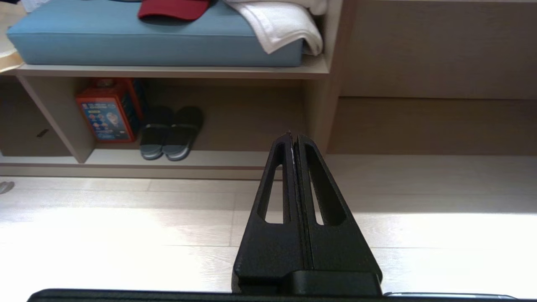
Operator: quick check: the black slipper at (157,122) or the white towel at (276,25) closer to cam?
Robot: The white towel
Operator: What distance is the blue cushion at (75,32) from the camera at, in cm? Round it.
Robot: 64 centimetres
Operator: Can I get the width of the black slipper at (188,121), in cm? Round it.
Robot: 10 centimetres
